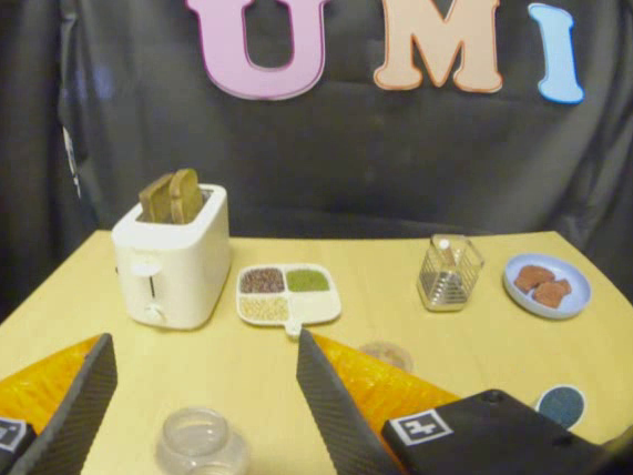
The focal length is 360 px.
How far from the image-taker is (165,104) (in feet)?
2.321

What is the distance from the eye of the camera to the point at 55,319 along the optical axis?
43.7 centimetres

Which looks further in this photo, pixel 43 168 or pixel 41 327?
pixel 43 168

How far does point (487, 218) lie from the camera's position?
952mm

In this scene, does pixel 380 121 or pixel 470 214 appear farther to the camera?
pixel 470 214

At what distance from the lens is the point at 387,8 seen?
0.660 m

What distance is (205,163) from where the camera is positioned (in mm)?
796

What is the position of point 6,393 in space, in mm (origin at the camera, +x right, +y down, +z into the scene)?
(-89, 61, 72)

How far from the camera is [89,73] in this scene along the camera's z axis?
2.016 ft

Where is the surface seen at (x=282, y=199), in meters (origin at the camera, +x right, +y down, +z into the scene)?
(-0.081, -0.105, 0.867)

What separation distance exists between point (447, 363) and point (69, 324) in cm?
55.2

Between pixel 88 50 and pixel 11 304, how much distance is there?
661 millimetres

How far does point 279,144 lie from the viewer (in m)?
0.799

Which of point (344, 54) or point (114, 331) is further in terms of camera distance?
point (344, 54)

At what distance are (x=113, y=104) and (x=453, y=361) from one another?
2.860 feet

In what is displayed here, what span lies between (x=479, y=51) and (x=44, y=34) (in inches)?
39.61

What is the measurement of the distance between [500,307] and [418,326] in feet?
0.601

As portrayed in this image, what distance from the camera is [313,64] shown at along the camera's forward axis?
71.4cm

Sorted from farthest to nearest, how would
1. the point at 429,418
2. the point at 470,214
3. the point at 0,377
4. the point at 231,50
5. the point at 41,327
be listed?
1. the point at 470,214
2. the point at 231,50
3. the point at 41,327
4. the point at 0,377
5. the point at 429,418

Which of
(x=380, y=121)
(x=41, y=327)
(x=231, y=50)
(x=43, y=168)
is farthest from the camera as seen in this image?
(x=380, y=121)

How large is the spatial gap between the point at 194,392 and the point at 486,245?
0.705m

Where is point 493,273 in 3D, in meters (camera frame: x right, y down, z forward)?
(0.376, 0.093, 0.694)

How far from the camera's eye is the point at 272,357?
0.461 meters
